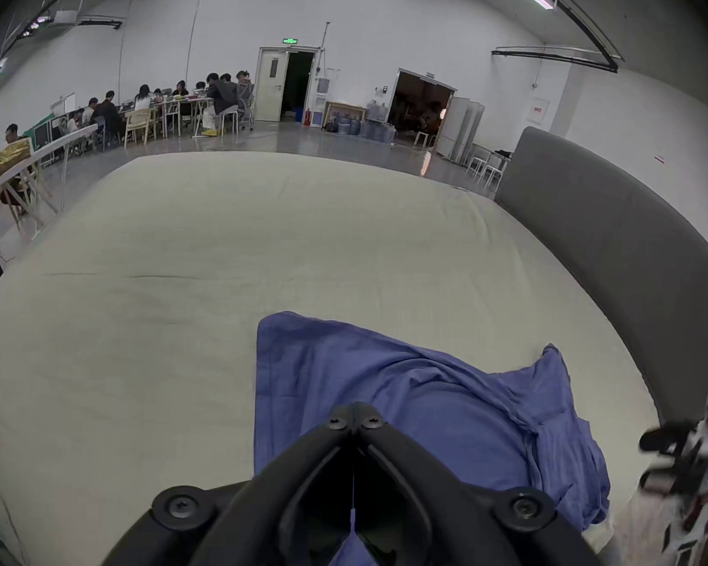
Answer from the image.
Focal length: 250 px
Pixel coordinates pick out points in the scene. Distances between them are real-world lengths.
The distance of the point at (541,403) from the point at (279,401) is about 39cm.
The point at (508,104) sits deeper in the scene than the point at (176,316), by 493cm.
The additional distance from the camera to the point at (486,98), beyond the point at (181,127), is 152cm.
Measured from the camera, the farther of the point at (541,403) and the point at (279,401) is the point at (541,403).
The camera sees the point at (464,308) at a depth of 44cm.
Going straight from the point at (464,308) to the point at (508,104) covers 852cm.
